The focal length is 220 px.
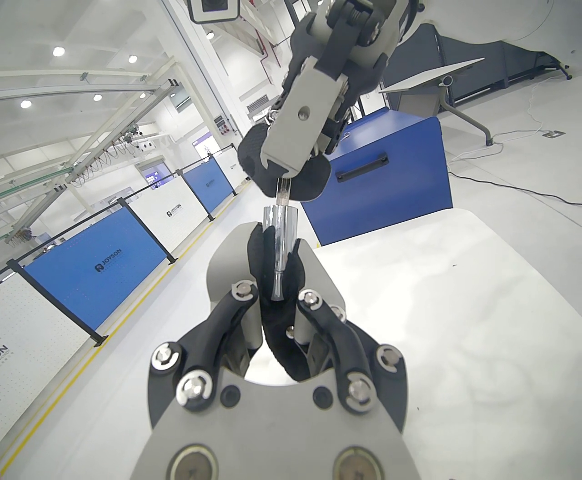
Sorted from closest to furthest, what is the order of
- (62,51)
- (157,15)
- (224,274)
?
(224,274) < (62,51) < (157,15)

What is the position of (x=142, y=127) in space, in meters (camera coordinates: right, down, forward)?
(-3.439, -2.939, 5.307)

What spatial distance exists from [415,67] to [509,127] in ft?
6.27

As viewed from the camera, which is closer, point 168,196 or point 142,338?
point 142,338

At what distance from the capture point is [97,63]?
3.72m

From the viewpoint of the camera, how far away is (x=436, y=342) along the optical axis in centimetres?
30.9

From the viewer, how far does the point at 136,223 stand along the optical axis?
307.7cm

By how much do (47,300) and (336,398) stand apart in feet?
10.48

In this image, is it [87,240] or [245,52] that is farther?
[245,52]

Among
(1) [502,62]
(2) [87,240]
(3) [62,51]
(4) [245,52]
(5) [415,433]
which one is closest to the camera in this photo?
(5) [415,433]

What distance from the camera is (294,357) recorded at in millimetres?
113

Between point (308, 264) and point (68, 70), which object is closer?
point (308, 264)

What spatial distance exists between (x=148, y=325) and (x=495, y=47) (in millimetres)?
5649

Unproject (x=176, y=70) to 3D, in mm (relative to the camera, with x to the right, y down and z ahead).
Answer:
(-2101, -3560, 4265)

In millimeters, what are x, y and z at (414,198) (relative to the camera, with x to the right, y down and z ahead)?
(389, -128, 611)

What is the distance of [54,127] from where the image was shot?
159.39 inches

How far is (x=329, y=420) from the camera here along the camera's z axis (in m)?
0.05

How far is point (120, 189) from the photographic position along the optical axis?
4.81 metres

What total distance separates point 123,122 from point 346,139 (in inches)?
234.90

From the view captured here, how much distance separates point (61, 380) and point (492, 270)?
344.8 centimetres

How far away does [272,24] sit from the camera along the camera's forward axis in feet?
17.67

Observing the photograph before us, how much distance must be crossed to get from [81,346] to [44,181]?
4.14 m

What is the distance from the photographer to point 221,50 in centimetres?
529.8
